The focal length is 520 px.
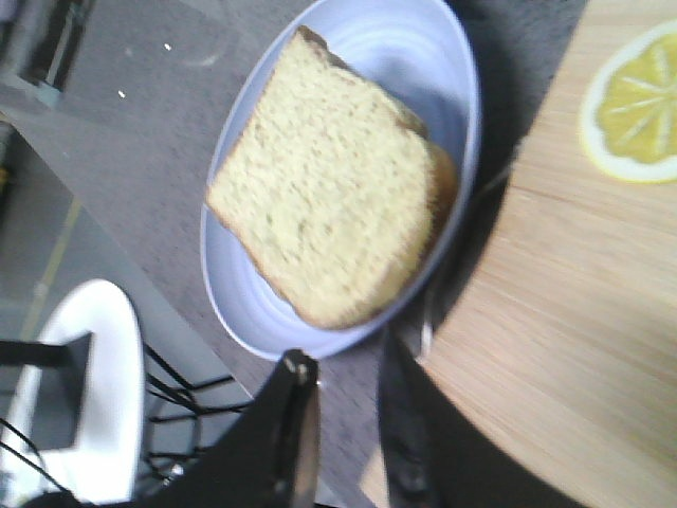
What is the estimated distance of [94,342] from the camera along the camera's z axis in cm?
106.7

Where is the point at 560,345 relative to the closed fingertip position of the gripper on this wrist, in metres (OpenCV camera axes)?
(0.079, 0.006, 0.074)

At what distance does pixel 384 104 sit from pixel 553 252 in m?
0.10

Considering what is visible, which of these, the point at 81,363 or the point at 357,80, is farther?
the point at 81,363

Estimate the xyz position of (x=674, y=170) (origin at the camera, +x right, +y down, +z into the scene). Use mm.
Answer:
(111, -23, 171)

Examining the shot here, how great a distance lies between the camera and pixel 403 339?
26.1 cm

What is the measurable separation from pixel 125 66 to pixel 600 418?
0.68 metres

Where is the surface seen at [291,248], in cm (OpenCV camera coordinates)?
(-2.2, 0.3, 25.8)

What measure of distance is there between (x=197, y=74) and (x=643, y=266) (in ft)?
1.45

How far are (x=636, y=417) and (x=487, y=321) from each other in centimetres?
6.1

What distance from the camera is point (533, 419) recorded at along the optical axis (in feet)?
0.63

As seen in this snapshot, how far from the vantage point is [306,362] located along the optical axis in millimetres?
102

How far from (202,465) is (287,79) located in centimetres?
22.8

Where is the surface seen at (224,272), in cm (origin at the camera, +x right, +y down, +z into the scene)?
(-7.7, 2.1, 36.3)

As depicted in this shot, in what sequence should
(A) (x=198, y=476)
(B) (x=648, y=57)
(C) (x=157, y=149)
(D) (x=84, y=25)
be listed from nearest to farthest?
(A) (x=198, y=476) < (B) (x=648, y=57) < (C) (x=157, y=149) < (D) (x=84, y=25)

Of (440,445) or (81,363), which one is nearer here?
(440,445)

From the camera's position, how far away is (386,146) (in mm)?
228

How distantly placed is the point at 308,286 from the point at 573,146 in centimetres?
12.9

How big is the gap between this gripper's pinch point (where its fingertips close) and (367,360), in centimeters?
16.5

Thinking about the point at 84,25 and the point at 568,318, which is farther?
the point at 84,25

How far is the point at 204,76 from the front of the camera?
19.47 inches

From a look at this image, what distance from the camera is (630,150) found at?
0.18 metres

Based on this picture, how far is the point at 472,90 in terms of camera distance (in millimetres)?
220

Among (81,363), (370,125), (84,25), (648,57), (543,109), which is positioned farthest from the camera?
(81,363)

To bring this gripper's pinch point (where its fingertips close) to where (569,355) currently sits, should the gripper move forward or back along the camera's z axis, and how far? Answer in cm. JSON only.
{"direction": "forward", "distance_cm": 7.1}

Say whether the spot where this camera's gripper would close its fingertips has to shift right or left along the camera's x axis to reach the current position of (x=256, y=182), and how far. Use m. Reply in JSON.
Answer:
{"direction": "left", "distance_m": 0.045}

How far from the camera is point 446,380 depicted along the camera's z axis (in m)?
0.22
